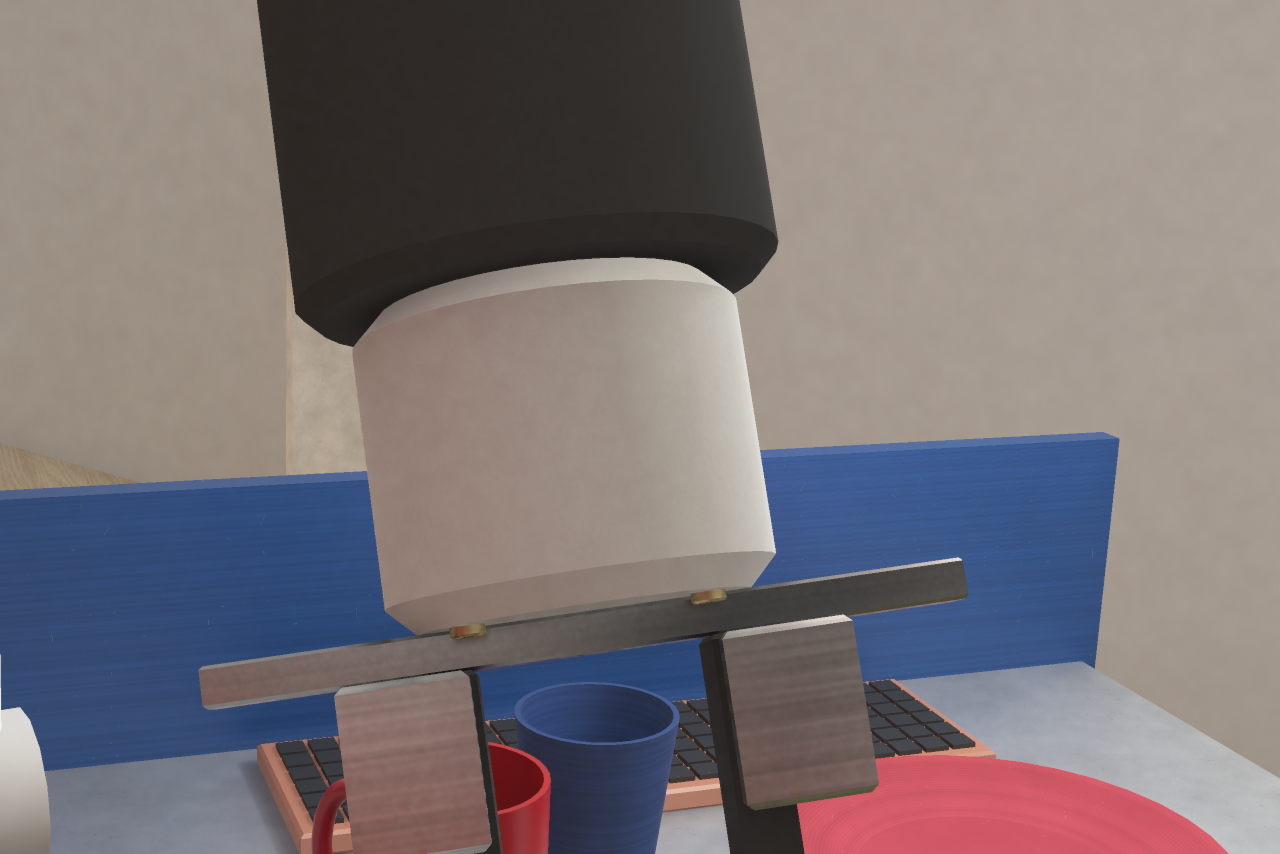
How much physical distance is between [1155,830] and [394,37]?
928 mm

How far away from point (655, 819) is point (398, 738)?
717 mm

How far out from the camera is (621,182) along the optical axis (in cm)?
24.9

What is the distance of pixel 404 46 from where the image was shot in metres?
0.252

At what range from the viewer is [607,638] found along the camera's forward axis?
269mm

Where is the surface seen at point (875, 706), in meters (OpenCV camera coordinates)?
(0.153, 0.182, 1.233)

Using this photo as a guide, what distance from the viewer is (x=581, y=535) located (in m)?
0.248

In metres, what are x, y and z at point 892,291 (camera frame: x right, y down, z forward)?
(0.430, -0.231, 3.225)

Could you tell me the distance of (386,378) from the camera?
26.1cm

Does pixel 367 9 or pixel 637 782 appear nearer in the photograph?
pixel 367 9

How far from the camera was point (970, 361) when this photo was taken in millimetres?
3162

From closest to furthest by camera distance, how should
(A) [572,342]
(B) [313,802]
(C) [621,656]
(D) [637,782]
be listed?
(A) [572,342] → (D) [637,782] → (B) [313,802] → (C) [621,656]

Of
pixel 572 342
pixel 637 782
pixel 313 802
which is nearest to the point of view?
pixel 572 342

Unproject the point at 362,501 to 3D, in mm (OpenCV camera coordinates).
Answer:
(-168, 45, 1150)

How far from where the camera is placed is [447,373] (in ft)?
0.833

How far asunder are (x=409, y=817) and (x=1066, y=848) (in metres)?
0.879

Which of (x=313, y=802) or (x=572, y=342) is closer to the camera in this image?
(x=572, y=342)

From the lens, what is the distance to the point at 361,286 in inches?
10.12

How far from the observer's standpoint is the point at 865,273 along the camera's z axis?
127.95 inches

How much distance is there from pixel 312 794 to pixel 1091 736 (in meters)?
0.513

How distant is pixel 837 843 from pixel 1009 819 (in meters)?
0.116

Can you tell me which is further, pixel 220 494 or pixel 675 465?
pixel 220 494

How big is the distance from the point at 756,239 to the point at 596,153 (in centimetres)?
3.1
